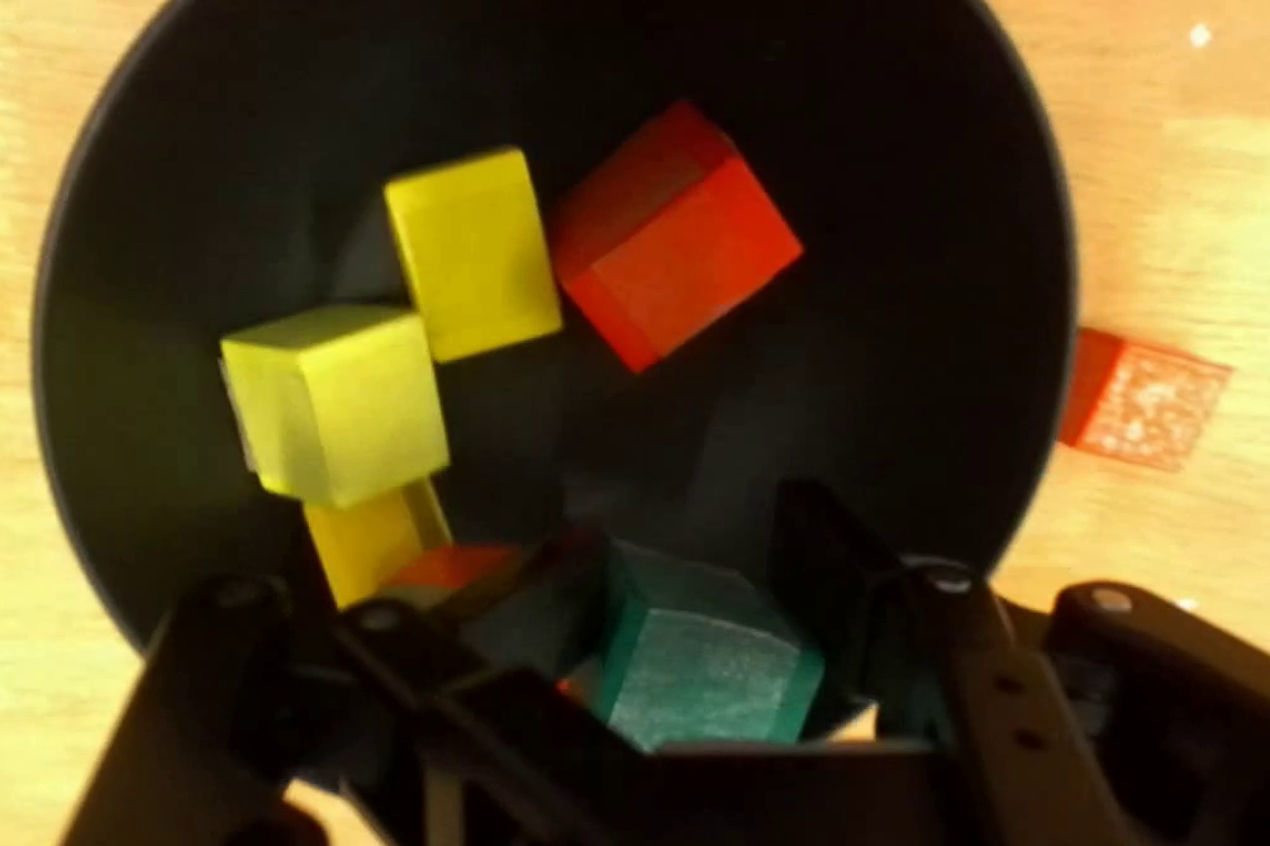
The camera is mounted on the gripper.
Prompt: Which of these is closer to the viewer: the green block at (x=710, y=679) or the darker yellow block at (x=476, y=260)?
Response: I'd say the green block.

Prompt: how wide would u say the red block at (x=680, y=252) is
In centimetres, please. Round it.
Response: Best guess: 4 cm.

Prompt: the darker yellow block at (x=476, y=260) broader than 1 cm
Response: yes

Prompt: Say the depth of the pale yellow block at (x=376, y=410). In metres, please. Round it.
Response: Roughly 0.18 m.

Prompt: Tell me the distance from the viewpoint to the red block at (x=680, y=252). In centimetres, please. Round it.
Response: 18 cm or so.

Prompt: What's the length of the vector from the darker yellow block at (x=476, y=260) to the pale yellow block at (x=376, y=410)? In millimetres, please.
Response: About 38 mm apart.

